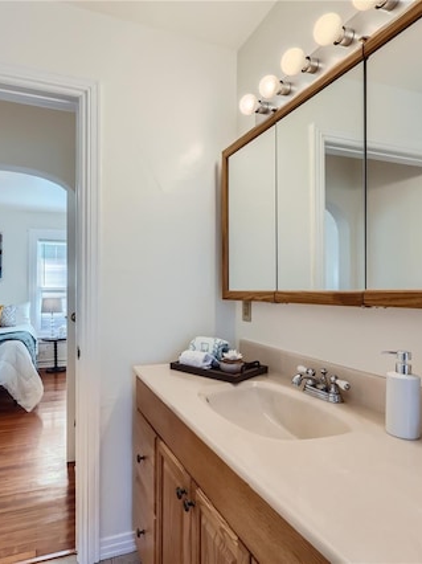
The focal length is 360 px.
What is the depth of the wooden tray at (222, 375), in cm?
136.0
